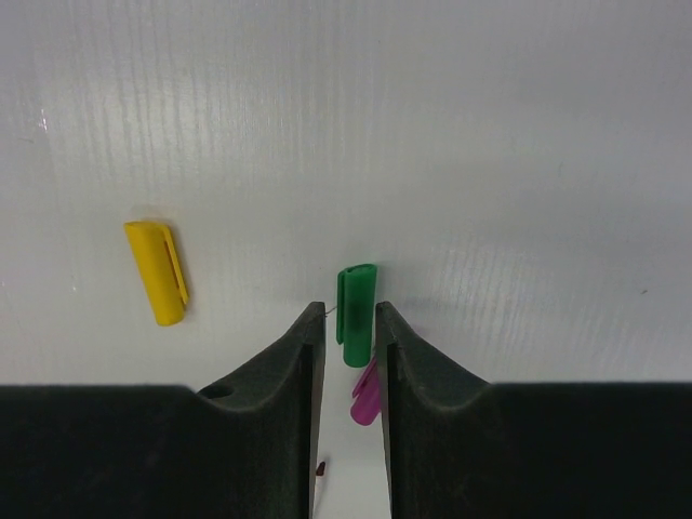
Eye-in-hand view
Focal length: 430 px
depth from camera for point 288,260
Around 0.162m.
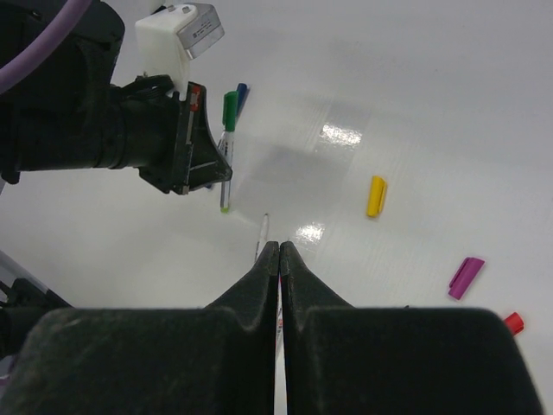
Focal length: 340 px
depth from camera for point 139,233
Around 0.467m.
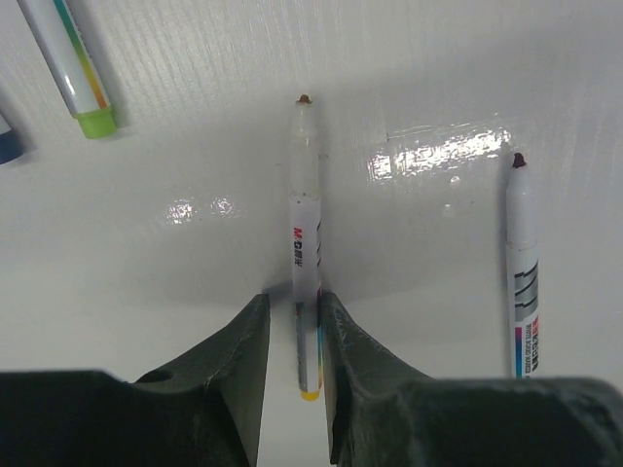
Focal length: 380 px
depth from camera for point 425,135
Around 0.114m.
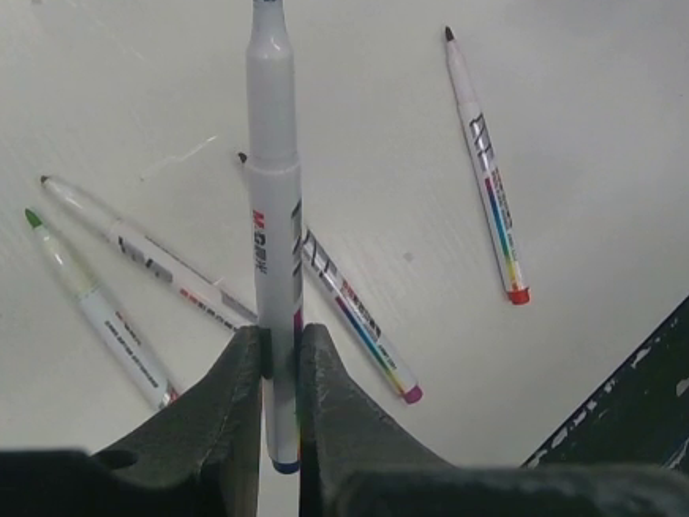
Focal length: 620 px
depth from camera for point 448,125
Around 0.286m.
